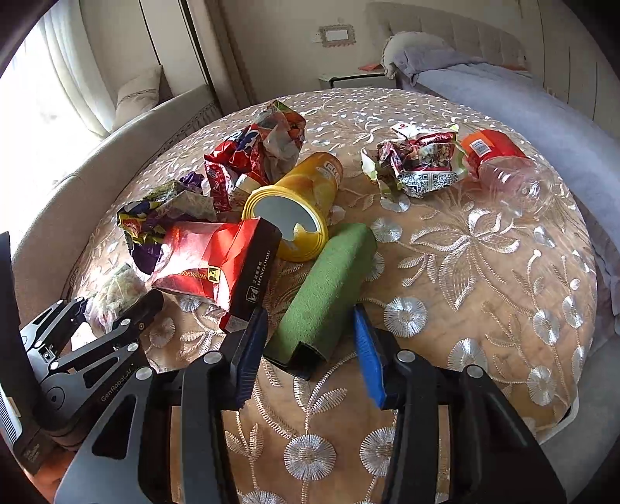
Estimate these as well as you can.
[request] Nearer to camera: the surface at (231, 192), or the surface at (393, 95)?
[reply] The surface at (231, 192).
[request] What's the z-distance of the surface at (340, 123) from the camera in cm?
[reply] 31.7 centimeters.
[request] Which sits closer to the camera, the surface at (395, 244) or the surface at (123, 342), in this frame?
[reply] The surface at (123, 342).
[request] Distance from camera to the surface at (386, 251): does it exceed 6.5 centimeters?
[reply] Yes.
